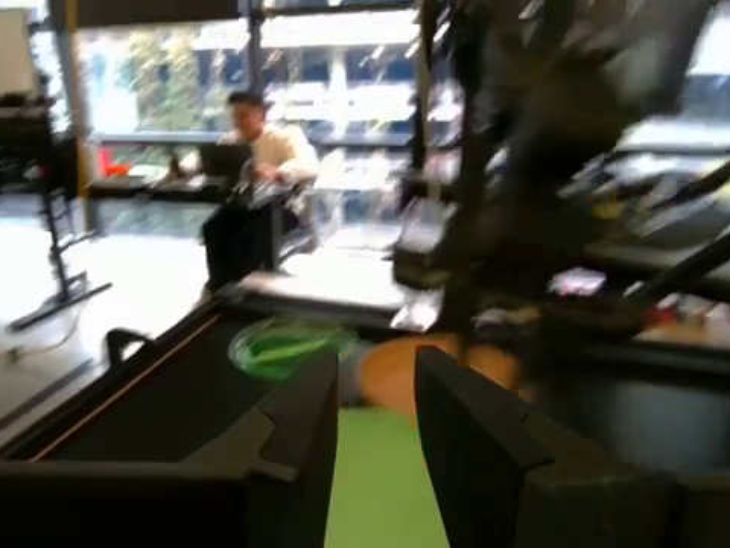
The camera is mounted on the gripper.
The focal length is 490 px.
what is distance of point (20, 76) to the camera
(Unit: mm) 3161 mm.
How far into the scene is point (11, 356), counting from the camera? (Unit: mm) I'd say 2222 mm.
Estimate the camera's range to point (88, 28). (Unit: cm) The camera is 332.3 cm from point (88, 28).
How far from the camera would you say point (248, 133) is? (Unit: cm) 232.6 cm, roughly.
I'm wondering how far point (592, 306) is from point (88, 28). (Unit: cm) 404.2 cm or so.
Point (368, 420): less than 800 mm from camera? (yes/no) Yes.
